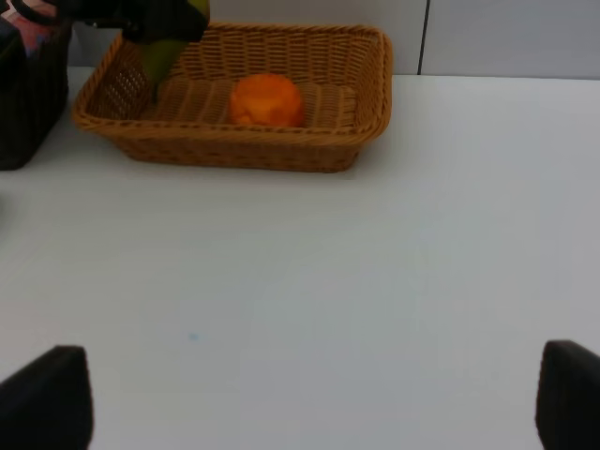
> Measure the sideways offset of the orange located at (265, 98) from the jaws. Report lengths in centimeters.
3.3 centimeters to the left
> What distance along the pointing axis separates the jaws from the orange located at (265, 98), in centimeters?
44.0 centimeters
